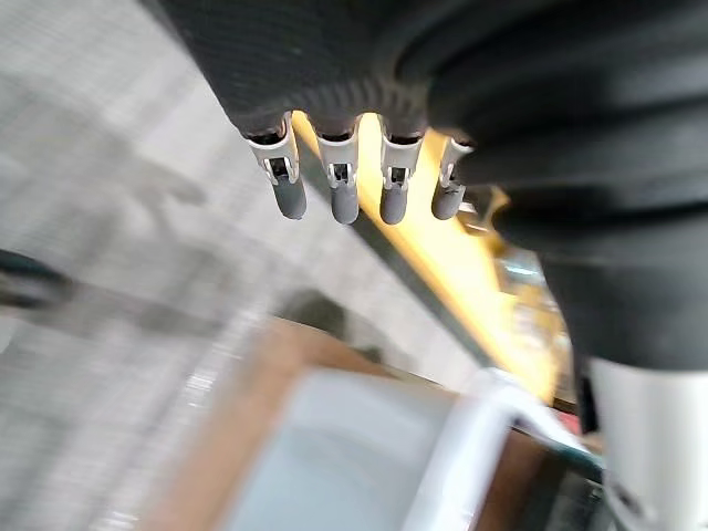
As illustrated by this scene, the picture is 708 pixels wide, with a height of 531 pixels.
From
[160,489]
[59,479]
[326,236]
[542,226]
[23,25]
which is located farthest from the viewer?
[326,236]

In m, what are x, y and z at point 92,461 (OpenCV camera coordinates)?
(-0.379, 0.257, 0.460)

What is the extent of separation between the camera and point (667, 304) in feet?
0.174

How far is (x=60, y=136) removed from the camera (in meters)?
0.418

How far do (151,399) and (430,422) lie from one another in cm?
43.0

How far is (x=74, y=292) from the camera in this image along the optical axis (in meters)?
0.438

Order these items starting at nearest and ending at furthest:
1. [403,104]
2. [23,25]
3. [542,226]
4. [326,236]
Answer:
[542,226] < [403,104] < [23,25] < [326,236]

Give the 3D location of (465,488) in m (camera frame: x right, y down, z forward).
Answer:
(0.078, 0.166, 0.263)

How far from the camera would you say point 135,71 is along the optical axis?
0.465 meters

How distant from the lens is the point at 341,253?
2.356 ft

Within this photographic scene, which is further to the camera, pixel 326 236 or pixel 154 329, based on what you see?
pixel 326 236

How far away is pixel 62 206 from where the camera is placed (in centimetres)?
42.5

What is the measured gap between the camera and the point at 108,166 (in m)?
0.453

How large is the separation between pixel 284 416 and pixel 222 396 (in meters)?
0.156

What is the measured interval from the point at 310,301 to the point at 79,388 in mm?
370

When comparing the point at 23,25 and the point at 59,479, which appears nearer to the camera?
the point at 23,25

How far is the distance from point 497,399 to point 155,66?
2.005 ft

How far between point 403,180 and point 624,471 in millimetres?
125

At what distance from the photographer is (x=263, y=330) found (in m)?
0.616

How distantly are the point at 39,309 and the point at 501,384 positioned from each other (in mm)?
544

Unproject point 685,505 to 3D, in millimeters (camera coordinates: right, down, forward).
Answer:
(61, 44, 63)

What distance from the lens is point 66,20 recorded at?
0.413m
